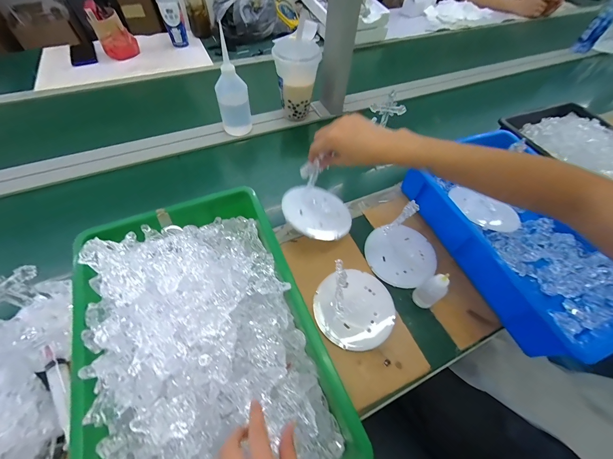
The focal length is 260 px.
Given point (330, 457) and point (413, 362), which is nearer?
point (330, 457)

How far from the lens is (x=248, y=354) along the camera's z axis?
1.096 ft

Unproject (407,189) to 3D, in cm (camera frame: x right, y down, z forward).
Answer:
(22.9, -9.0, 59.7)

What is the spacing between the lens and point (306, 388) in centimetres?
32.5

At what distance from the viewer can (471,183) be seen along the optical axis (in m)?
0.33

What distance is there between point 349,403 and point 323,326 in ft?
0.43

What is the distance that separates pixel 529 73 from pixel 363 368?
1247mm

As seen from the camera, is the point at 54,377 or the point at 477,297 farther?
the point at 477,297

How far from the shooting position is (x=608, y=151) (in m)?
0.52

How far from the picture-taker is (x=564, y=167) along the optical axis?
283mm

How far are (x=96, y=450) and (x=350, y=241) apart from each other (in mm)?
424

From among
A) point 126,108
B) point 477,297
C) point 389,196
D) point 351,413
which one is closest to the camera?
point 351,413

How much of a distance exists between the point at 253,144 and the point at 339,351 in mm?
604

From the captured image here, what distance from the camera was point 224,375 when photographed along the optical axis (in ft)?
0.97

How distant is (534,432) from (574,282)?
0.27 meters

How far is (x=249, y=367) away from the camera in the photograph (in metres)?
0.32

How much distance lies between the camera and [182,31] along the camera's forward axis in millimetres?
919

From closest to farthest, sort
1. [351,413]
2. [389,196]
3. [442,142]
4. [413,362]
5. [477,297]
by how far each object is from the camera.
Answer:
[351,413] → [442,142] → [413,362] → [477,297] → [389,196]

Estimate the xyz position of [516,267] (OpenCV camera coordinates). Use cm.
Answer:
(38.8, 7.0, 48.4)

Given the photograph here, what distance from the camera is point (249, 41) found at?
990 mm

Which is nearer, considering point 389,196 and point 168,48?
point 389,196

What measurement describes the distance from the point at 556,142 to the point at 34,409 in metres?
1.02

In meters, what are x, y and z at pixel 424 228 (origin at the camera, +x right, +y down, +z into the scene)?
(0.240, -0.001, 0.534)
